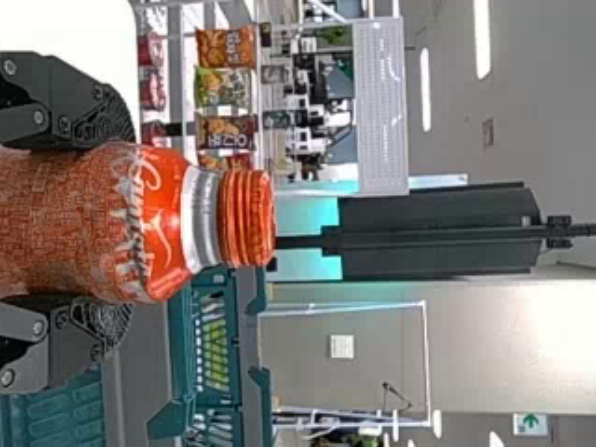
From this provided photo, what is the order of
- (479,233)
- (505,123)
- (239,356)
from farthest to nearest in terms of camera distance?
1. (505,123)
2. (479,233)
3. (239,356)

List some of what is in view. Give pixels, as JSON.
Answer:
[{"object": "orange bottle", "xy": [58, 224]}]

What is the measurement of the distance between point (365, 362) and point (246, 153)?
1.326 meters

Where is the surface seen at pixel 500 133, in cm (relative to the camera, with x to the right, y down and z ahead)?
(183.3, -82.2, 374.1)

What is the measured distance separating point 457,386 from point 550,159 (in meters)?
1.838

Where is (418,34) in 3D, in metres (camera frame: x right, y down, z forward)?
(1.849, -2.923, 6.285)

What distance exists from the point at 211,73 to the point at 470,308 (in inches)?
67.36

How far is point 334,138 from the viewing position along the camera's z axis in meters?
8.079

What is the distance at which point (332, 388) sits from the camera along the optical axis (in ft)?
7.294

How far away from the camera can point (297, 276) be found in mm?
2297

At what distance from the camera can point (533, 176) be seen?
3164 millimetres

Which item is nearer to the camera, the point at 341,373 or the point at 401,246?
the point at 401,246

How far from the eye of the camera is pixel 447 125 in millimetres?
4942

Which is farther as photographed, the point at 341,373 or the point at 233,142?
the point at 341,373

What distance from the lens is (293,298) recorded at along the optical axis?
2246 millimetres

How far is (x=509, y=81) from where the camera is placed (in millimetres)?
3599

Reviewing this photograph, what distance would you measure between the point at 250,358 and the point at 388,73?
1.377 meters

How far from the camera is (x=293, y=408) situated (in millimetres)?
2156
